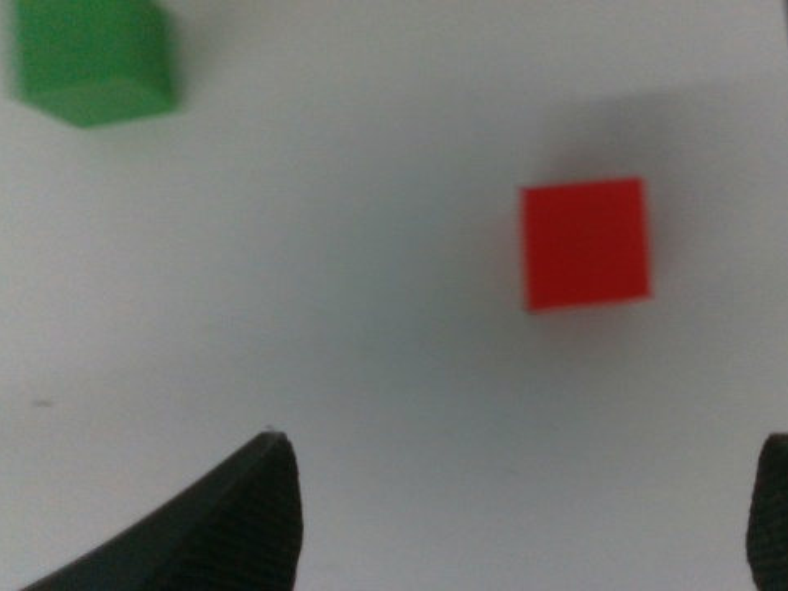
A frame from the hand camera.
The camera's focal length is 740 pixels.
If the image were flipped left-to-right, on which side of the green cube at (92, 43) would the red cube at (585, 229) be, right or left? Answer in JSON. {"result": "left"}
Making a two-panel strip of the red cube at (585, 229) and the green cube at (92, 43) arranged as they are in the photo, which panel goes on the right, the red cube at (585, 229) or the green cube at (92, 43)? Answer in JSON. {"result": "the red cube"}
